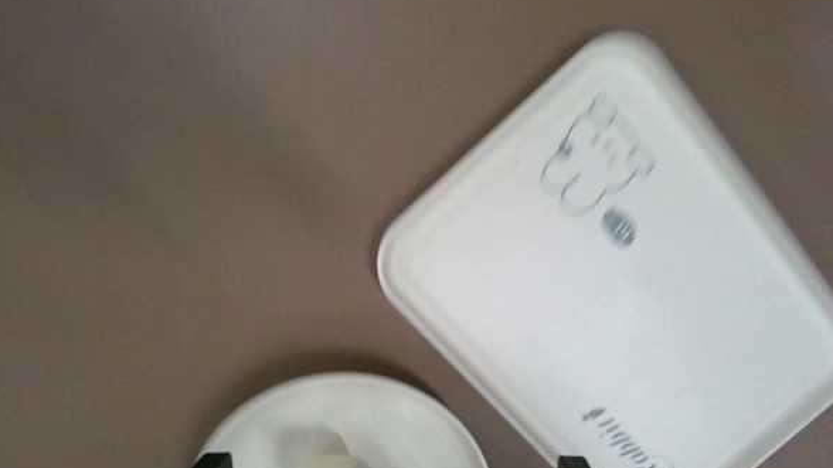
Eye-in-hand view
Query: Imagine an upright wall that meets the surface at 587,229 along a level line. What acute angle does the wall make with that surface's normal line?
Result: 0 degrees.
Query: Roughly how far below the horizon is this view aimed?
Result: 83 degrees.
